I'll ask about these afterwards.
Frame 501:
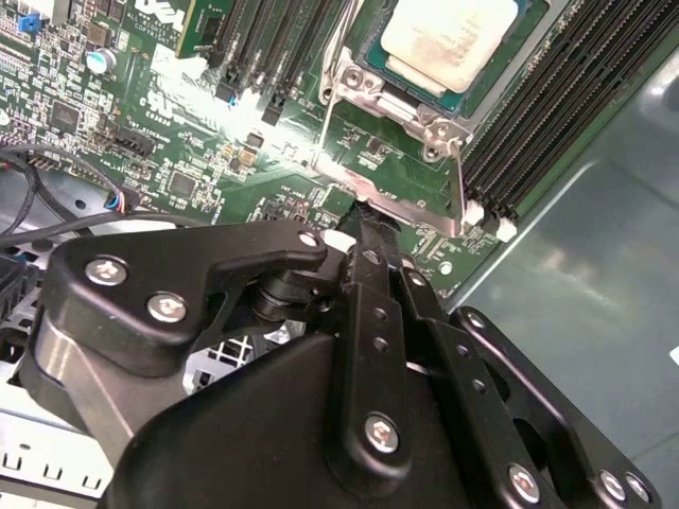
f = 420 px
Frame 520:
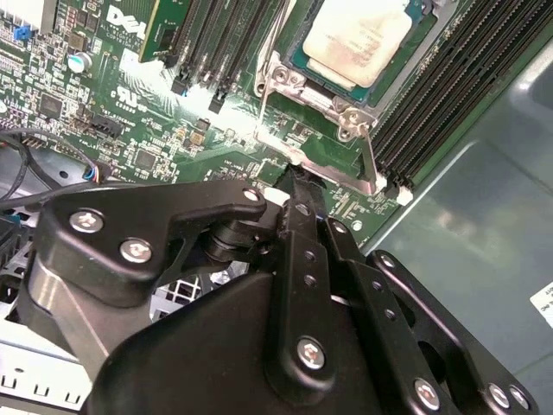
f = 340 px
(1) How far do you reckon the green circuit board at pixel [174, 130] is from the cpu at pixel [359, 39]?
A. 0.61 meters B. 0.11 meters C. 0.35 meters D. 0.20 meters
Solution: B
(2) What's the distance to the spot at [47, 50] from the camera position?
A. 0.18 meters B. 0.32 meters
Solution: A
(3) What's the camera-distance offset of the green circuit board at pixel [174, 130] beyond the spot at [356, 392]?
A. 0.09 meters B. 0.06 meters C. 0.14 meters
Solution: C
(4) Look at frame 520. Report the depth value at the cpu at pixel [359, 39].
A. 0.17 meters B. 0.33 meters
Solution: A
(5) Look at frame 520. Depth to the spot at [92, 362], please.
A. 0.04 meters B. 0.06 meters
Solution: B
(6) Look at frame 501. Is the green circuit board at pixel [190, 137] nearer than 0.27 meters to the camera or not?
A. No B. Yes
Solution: B
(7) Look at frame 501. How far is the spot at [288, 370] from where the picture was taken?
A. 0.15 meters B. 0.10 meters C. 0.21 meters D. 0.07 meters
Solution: D
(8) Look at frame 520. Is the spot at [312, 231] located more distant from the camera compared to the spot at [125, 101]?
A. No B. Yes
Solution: A
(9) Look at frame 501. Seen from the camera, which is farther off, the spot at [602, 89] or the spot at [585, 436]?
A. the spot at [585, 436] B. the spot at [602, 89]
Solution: B
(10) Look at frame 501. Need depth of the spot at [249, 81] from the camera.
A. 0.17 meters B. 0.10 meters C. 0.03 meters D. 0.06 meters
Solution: A
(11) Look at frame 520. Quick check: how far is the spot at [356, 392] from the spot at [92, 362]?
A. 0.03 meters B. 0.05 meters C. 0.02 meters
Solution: B
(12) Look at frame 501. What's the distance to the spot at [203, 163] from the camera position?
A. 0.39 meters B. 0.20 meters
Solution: B
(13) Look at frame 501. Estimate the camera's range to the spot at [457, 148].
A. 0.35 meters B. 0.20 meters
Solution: B
